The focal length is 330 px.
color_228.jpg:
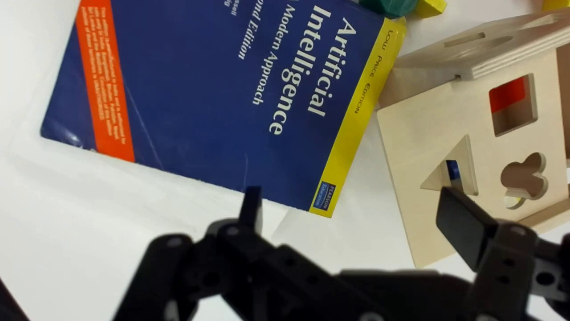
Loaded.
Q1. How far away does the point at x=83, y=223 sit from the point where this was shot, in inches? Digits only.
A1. 11.8

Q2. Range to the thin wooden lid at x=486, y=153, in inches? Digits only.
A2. 9.1

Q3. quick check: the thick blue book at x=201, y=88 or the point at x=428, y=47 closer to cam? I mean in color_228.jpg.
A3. thick blue book at x=201, y=88

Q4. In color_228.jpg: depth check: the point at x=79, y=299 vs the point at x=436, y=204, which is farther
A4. point at x=79, y=299

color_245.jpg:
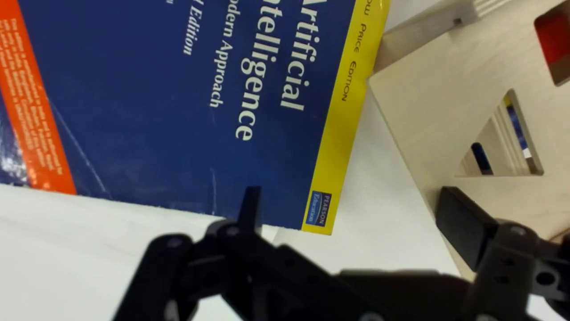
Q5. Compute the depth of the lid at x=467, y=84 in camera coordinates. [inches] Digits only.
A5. 6.0

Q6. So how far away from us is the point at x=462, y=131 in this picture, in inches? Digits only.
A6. 6.2

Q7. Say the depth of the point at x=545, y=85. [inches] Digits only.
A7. 6.1

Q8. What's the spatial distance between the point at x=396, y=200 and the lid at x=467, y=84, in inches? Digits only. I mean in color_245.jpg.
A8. 5.3

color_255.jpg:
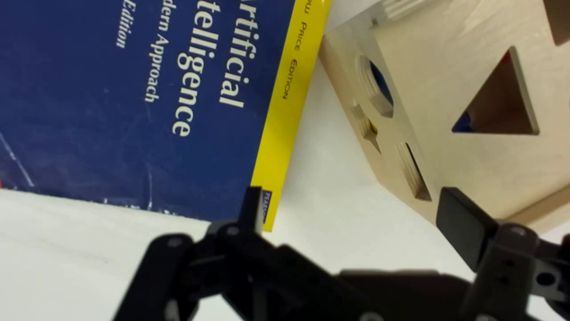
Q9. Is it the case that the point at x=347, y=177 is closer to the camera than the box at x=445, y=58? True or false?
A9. false

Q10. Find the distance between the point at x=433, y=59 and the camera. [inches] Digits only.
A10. 6.0

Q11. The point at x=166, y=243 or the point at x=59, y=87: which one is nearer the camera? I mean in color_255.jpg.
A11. point at x=166, y=243

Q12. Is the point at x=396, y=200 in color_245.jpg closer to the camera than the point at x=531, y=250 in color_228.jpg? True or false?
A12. false

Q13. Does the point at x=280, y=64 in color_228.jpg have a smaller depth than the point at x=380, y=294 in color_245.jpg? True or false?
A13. false

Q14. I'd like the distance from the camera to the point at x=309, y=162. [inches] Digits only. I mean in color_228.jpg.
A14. 11.6

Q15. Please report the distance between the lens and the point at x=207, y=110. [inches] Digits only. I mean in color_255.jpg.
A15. 8.9

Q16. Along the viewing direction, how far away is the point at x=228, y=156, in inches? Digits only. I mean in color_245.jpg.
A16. 9.1

